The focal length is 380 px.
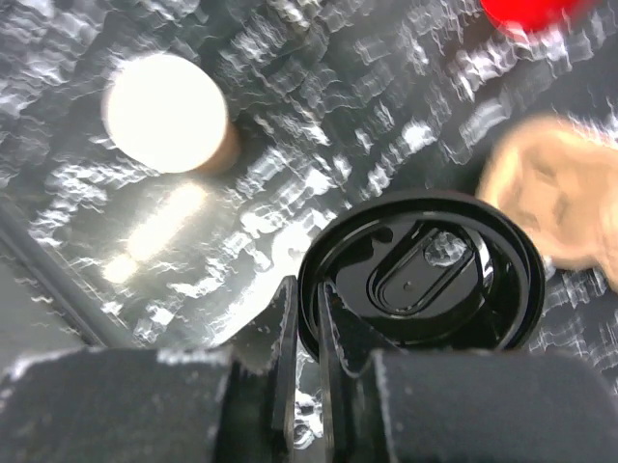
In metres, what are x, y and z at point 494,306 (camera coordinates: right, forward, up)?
(0.073, 0.151, -0.028)

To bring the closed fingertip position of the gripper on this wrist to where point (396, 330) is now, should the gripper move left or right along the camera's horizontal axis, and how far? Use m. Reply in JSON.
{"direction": "right", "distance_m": 0.037}

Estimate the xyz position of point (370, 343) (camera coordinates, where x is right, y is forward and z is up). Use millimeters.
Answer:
(13, 83, -24)

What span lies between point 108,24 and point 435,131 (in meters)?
0.362

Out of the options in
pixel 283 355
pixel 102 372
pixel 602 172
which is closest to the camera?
pixel 102 372

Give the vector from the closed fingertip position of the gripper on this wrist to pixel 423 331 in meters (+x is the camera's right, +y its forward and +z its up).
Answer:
(0.048, 0.010, -0.021)

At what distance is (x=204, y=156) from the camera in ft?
0.994

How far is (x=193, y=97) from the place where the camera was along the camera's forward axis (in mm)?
298

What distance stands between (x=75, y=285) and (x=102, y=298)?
0.110ft

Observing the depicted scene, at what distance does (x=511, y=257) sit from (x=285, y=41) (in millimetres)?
339

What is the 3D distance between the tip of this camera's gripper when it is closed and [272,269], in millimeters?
242

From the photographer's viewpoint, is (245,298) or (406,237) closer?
(406,237)

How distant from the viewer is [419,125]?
37.7 centimetres

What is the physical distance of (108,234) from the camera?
39.9 centimetres

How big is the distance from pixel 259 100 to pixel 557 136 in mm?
274

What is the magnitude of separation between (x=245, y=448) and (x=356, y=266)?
3.79 inches

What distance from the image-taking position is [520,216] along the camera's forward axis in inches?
13.16

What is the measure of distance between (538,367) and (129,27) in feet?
1.581

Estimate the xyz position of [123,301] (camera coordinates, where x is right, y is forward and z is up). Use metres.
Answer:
(-0.201, 0.398, -0.070)

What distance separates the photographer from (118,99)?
30.1 centimetres

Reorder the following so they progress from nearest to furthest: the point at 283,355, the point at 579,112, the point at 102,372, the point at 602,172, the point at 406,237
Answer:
the point at 102,372
the point at 283,355
the point at 406,237
the point at 602,172
the point at 579,112

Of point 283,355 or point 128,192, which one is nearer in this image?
point 283,355

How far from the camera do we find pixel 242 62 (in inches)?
15.31

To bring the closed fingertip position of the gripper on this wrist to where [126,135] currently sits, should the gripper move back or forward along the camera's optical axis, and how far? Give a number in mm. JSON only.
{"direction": "forward", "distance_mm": 152}

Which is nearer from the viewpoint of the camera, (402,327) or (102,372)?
(102,372)

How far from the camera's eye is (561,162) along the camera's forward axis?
1.077 feet

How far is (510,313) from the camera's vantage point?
144mm
